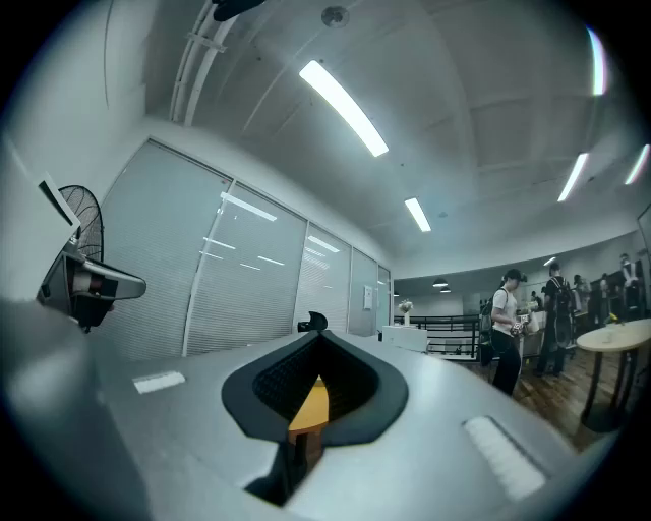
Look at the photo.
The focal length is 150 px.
For this image, determine the depth of pixel (318, 322). Give it in m. Answer in a sentence.

From the lens, pixel (318, 322) is about 1.50m away.

Report the depth difference of pixel (320, 132) with respect to pixel (209, 298). Give it in m. Answer in a sentence.

Compared with pixel (209, 298), pixel (320, 132) is farther from the lens by 0.76m.

Range to pixel (416, 212) (m)? Answer in a sentence.

Along the camera's viewing axis, pixel (416, 212) is 2.26m out.

